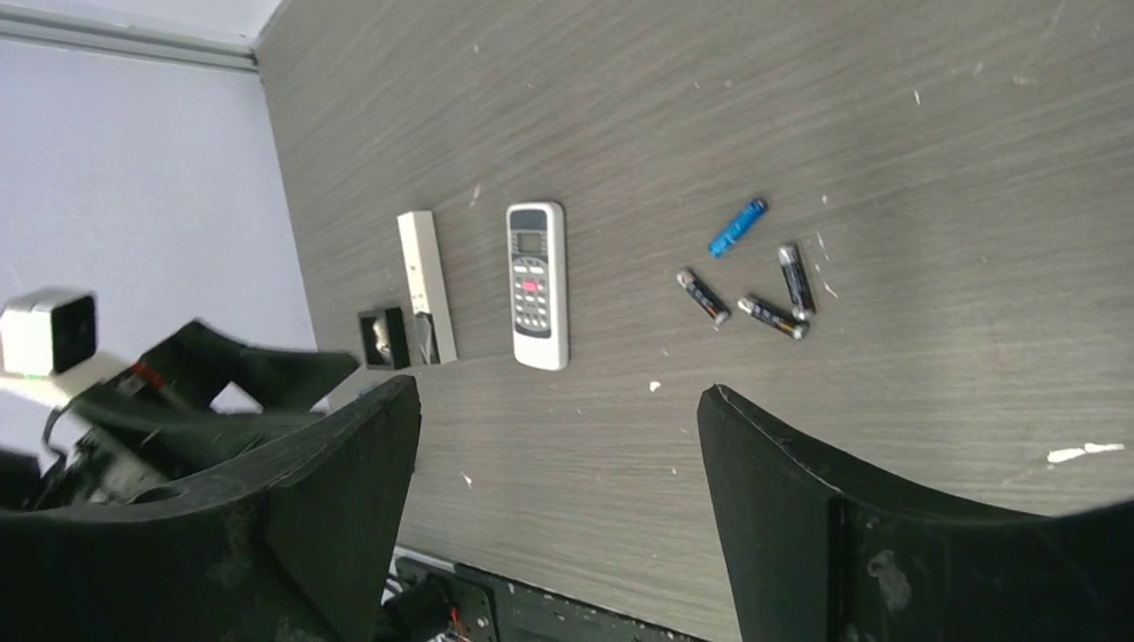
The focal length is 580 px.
**Give the true size of the remote along its longest axis. Tell me briefly.**
Maybe 0.134m.

**Nearer to camera: the blue battery, or the remote? Tell me briefly.**
The blue battery is closer to the camera.

